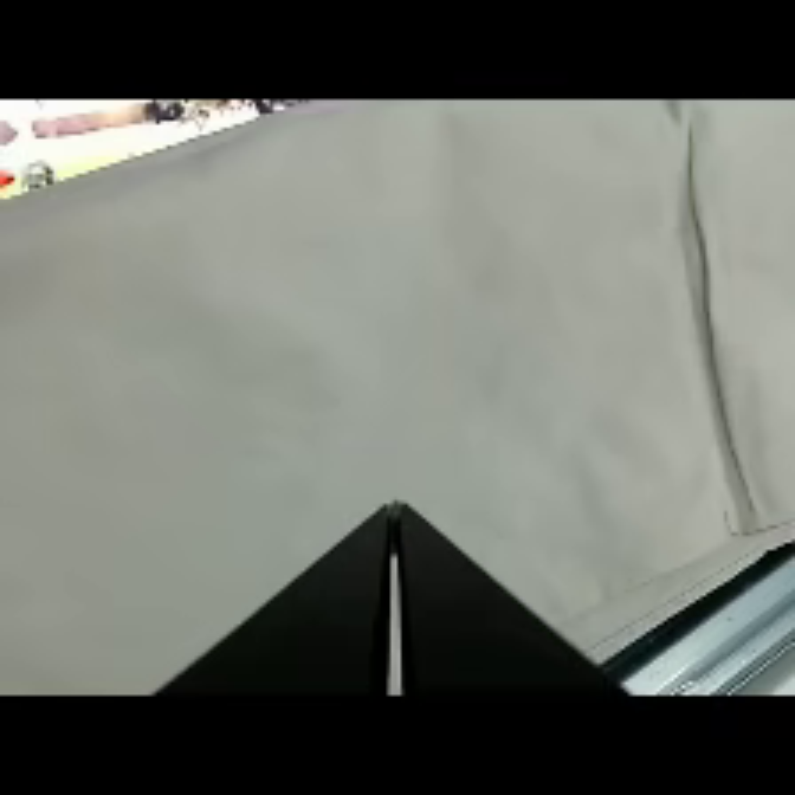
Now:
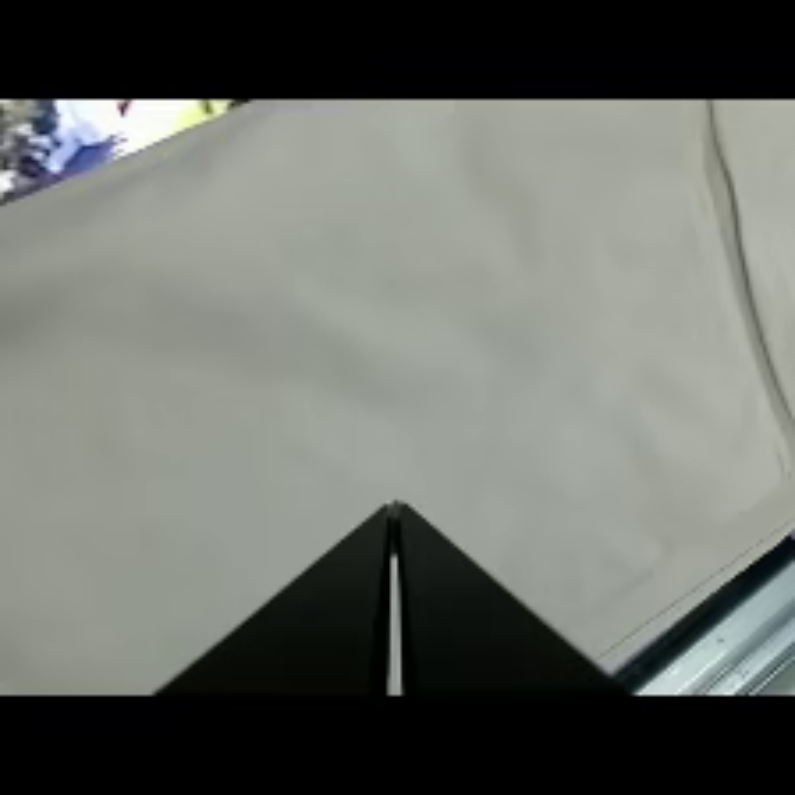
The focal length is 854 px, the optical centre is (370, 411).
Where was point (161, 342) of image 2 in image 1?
[235, 306]
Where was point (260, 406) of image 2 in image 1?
[321, 371]
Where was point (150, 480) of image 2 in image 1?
[218, 433]
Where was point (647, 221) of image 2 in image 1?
[679, 223]
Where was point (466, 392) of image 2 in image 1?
[507, 371]
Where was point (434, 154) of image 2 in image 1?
[489, 149]
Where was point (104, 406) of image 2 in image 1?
[181, 362]
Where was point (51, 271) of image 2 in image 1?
[140, 235]
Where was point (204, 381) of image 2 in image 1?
[271, 345]
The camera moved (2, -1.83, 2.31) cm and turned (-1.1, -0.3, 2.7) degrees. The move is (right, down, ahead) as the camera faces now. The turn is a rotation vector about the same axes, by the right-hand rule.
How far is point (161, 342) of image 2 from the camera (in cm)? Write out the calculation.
Match in image 1: (235, 306)
Lens distortion: small
Without the rotation = (235, 306) rotated by (1.1, 0.3, -2.7) degrees = (234, 296)
Disparity in x = 234 − 161 = 73 px
Pixels from centre = 234 − 370 = -136 px
Depth = (focal length × move right − pixels from centre × move ahead) / disparity = (854 × 2 − (-136) × 2.31) / 73 = (1708 − (-314.16)) / 73 = 2022.16 / 73 = 27.7 cm
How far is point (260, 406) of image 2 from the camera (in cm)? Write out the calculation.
Match in image 1: (321, 371)
Lens distortion: small
Without the rotation = (321, 371) rotated by (1.1, 0.3, -2.7) degrees = (323, 357)
Disparity in x = 323 − 260 = 63 px
Pixels from centre = 323 − 370 = -47 px
Depth = (focal length × move right − pixels from centre × move ahead) / disparity = (854 × 2 − (-47) × 2.31) / 63 = (1708 − (-108.57)) / 63 = 1816.57 / 63 = 28.8 cm
